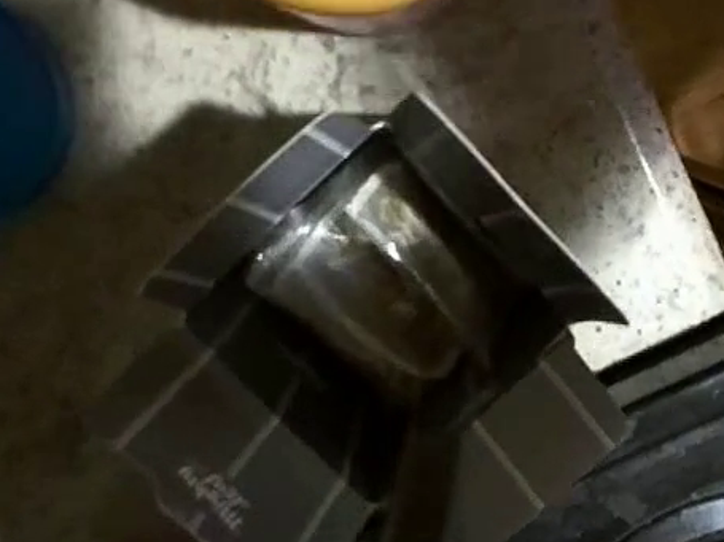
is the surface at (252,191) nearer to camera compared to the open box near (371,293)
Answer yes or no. yes
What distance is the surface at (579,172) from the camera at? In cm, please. approximately 47.4 cm
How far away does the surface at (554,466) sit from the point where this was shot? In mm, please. approximately 347 mm
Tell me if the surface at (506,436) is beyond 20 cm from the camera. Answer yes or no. yes
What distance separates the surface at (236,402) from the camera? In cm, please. approximately 35.8 cm
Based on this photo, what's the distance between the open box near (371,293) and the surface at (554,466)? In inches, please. approximately 4.1 in
